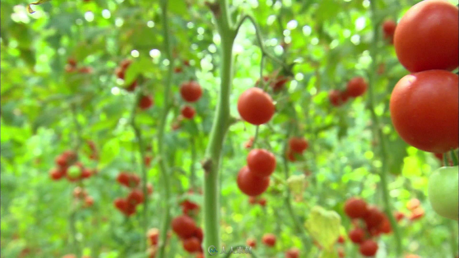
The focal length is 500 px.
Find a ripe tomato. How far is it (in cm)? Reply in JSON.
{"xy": [255, 106], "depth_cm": 77.8}
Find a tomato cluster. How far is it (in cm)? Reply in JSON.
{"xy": [366, 225], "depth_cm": 148.2}
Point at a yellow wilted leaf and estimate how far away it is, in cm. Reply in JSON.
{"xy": [324, 226], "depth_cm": 91.1}
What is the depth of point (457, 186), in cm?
51.7
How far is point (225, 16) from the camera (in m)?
0.793
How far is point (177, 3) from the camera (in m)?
1.197
